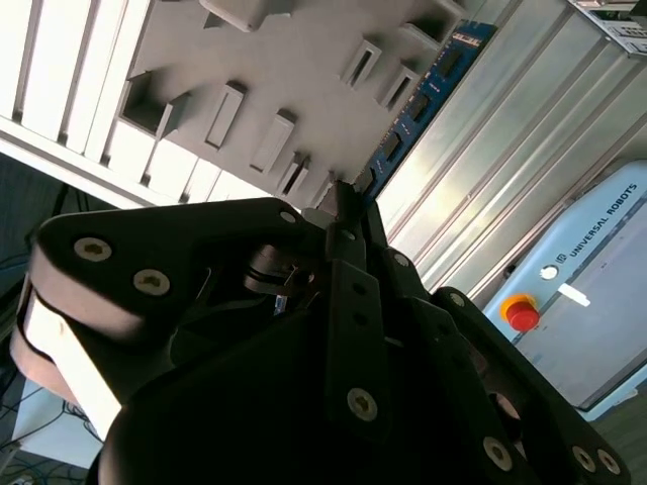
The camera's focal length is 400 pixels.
**Question:** I wonder if pixel (382, 60) is further away from the camera than pixel (518, 222). Return a boolean.
**Answer:** false

**Question:** distance camera pixel (228, 389)
I need it in inches.
**Answer:** 2.6 inches

**Question:** Is pixel (539, 25) nearer the camera than pixel (617, 166) is? Return a boolean.
**Answer:** true

**Question:** How far from the camera would you say pixel (512, 184) is? I need it in inches.
**Answer:** 14.7 inches

**Question:** Length of the straight line joining pixel (191, 141) and pixel (617, 166)? I need it in inches.
**Answer:** 15.1 inches

**Question:** Tell me how far into the scene pixel (191, 141) sits, measured from the camera. I need it in inches.
**Answer:** 14.0 inches

